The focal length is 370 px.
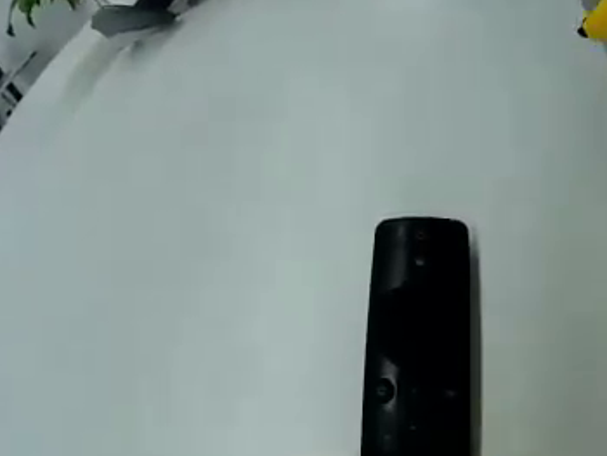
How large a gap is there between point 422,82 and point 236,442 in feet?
0.713

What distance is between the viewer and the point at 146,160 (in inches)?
10.15

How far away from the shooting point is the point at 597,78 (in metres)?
0.172

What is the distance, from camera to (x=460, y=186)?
0.161 meters

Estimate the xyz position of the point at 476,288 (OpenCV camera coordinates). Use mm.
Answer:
(70, 24, 135)

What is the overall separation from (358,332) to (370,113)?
124 mm

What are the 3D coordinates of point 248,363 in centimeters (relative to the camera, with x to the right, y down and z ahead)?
(-2.6, 5.7, 15.4)

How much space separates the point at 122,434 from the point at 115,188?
17.2 centimetres

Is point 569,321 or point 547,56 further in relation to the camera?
point 547,56

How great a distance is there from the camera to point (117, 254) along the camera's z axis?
0.727 ft

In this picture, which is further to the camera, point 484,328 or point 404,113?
point 404,113

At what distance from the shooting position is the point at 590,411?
9.4 centimetres

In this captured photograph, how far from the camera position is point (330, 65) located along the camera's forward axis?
0.790 ft

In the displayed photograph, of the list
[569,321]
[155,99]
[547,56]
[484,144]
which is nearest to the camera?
[569,321]

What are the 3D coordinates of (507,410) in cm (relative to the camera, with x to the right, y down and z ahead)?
(7.3, 6.8, 10.8)

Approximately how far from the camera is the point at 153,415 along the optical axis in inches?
6.28

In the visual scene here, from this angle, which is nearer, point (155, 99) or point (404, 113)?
point (404, 113)

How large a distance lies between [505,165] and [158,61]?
0.364 metres

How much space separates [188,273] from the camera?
0.190 m

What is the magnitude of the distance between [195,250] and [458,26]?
0.235 meters

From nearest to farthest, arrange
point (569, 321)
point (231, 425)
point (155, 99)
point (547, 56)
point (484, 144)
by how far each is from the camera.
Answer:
point (569, 321)
point (231, 425)
point (484, 144)
point (547, 56)
point (155, 99)

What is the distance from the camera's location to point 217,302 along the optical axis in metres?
0.175

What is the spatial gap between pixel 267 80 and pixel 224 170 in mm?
82
